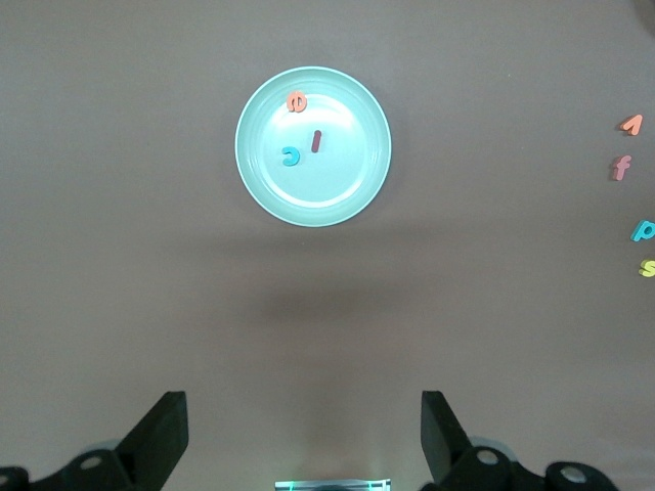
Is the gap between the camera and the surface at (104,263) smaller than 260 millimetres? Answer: nope
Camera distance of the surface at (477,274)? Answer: 570 millimetres
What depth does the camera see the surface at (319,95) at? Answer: 502 millimetres
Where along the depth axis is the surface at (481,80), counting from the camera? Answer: 506 millimetres
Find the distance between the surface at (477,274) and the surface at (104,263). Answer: 532 millimetres
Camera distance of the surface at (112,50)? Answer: 490 millimetres
